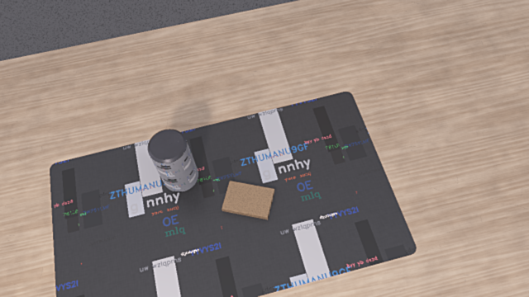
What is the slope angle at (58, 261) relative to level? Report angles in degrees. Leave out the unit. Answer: 1
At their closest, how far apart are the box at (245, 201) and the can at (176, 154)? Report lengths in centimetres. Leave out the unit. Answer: 6.1
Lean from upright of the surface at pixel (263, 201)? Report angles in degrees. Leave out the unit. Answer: 90
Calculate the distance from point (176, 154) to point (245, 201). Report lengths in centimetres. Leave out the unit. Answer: 15.7
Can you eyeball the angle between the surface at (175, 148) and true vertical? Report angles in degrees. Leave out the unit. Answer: 90
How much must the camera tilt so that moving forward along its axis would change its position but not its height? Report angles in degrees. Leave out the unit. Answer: 60
